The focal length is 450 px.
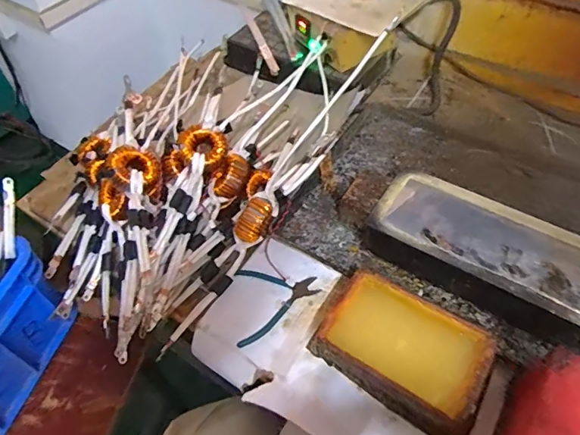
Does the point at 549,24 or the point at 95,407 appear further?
the point at 549,24

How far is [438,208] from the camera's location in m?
0.689

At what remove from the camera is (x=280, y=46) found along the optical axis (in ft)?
3.529

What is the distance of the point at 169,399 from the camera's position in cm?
100.9

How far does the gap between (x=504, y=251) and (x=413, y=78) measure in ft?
1.849

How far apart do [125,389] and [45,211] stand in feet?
1.287

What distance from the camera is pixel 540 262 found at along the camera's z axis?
24.57 inches

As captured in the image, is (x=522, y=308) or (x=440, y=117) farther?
(x=440, y=117)

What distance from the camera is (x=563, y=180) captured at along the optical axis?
828 mm

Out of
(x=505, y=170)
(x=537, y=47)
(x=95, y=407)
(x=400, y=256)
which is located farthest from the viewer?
(x=537, y=47)

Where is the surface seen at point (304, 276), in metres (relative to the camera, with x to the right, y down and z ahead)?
(0.022, 0.095, 0.719)

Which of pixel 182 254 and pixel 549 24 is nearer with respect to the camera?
pixel 182 254

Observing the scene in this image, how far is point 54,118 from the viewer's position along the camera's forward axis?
69.03 inches

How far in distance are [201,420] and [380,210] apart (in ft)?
1.485

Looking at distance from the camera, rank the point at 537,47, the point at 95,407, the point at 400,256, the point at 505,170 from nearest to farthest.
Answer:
the point at 400,256 < the point at 95,407 < the point at 505,170 < the point at 537,47

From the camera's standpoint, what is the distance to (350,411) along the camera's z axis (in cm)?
59.2

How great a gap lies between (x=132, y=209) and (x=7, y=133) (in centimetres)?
190.6

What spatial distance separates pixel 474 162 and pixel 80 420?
830mm

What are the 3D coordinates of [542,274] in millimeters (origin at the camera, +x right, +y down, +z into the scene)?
(343, 78, 610)

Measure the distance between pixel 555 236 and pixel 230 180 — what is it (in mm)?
506

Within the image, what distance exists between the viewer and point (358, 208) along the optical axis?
2.353 ft

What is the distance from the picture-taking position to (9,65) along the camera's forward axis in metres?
1.527

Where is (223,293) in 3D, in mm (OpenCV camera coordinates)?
(-104, 119, 704)
